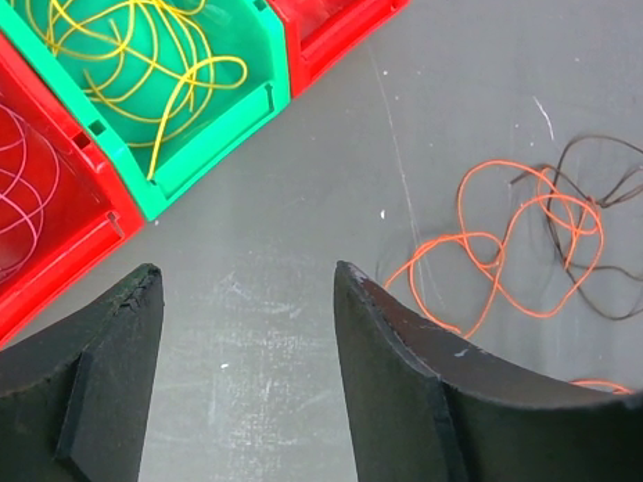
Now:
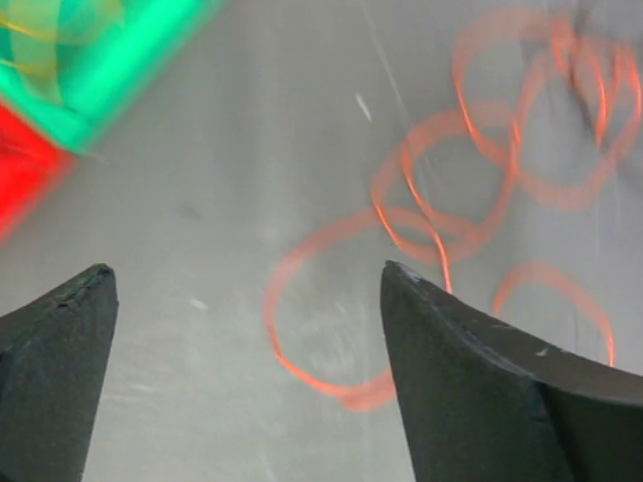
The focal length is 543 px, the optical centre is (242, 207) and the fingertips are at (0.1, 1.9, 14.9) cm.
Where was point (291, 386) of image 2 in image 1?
[290, 450]
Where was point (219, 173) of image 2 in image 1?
[258, 252]
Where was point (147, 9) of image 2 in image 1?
[230, 111]
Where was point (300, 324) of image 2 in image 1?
[308, 399]
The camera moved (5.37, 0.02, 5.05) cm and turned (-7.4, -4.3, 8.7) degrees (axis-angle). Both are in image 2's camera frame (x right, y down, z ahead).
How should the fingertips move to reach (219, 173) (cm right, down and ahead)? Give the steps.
Same point in image 1: (258, 252)
Lens distortion: small
Corrected for the turn = (258, 252) rotated by (7.4, 4.3, -8.7) degrees = (300, 176)
Parallax in x = 300 - 219 = 81 px
Pixels from centre = 300 - 242 = 58 px
Depth = (focal length · move right - pixels from centre · move ahead) / parallax = (543 · 5.37 - 58 · 5.05) / 81 = (2915.91 - 292.9) / 81 = 2623.01 / 81 = 32.4 cm
Right of the camera = (x - centre x) · depth / focal length = (219 - 242) · 32.4 / 543 = -1.4 cm
Down from the camera = (y - centre y) · depth / focal length = (173 - 207) · 32.4 / 543 = -2.0 cm
Offset = (right, down, depth) - fingertips = (-1.4, -2.0, 32.4) - (0.1, 1.9, 14.9) = (-1.5, -3.9, 17.5) cm
If I closed now, would that point be between the fingertips? no
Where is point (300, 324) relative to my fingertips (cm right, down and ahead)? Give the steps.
Same point in image 1: (308, 399)
Lens distortion: small
Corrected for the turn = (308, 399) rotated by (7.4, 4.3, -8.7) degrees = (369, 311)
Parallax in x = 369 - 300 = 69 px
Pixels from centre = 369 - 242 = 127 px
Depth = (focal length · move right - pixels from centre · move ahead) / parallax = (543 · 5.37 - 127 · 5.05) / 69 = (2915.91 - 641.35) / 69 = 2274.56 / 69 = 33.0 cm
Right of the camera = (x - centre x) · depth / focal length = (300 - 242) · 33.0 / 543 = 3.5 cm
Down from the camera = (y - centre y) · depth / focal length = (324 - 207) · 33.0 / 543 = 7.1 cm
Offset = (right, down, depth) - fingertips = (3.5, 7.1, 33.0) - (0.1, 1.9, 14.9) = (3.4, 5.2, 18.1) cm
If I closed now, would that point be between the fingertips? no
